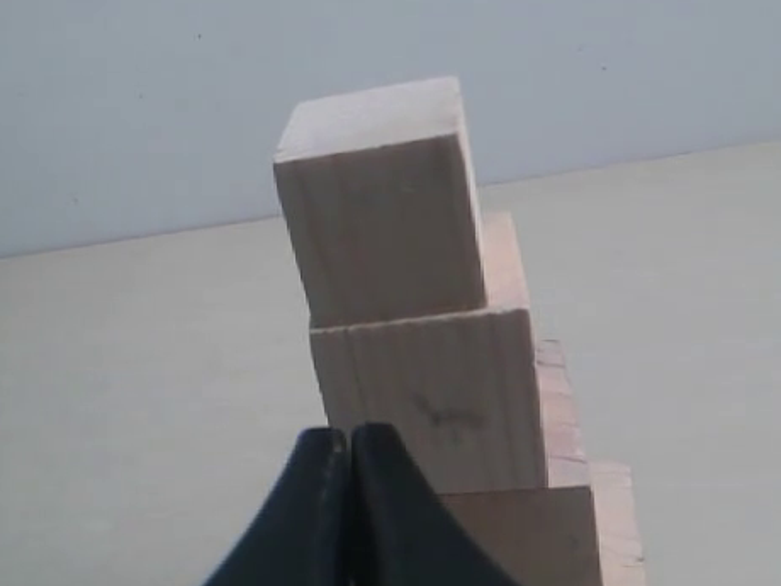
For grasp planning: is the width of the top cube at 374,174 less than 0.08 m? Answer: yes
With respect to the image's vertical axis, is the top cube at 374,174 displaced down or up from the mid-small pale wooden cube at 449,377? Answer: up
